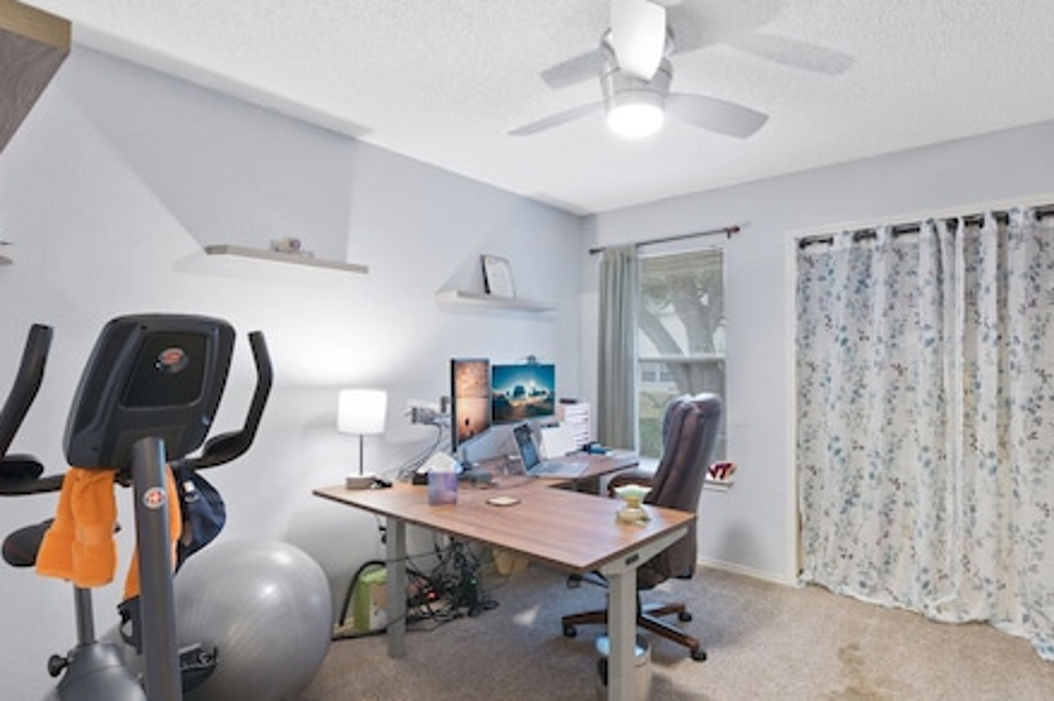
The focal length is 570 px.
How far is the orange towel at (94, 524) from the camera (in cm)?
104.3
